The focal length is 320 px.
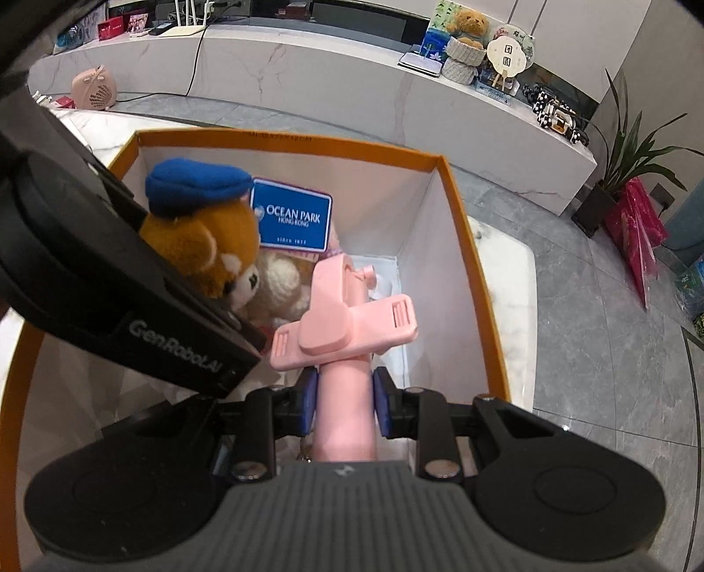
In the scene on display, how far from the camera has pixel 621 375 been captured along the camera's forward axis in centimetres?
77.4

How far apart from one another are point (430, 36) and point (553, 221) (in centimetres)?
87.8

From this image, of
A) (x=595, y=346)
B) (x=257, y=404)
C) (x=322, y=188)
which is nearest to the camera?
(x=257, y=404)

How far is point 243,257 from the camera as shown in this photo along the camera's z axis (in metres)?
0.133

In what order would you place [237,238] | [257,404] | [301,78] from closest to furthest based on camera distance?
[257,404]
[237,238]
[301,78]

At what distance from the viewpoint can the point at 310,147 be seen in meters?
0.193

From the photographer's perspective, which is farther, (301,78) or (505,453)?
(301,78)

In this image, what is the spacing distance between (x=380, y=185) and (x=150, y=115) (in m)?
1.408

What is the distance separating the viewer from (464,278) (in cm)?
16.6

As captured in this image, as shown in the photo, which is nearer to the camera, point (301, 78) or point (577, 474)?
point (577, 474)

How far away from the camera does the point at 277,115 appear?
3.798 ft

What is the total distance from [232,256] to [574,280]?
1181 mm

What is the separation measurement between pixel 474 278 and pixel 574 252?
121.3cm

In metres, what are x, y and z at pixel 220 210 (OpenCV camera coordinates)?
(-0.049, -0.033, 0.119)

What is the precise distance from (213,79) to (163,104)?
272mm

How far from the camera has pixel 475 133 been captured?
3.348ft

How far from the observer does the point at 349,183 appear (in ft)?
0.718

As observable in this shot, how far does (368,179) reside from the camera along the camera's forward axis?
0.215 meters

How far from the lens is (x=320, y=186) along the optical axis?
0.220 meters

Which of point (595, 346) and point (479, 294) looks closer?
point (479, 294)

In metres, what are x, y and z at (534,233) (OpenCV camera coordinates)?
(0.678, -0.224, 1.038)

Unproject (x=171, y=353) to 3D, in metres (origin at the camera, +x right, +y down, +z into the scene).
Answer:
(-0.043, 0.014, 0.073)

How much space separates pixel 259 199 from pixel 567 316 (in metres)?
1.008
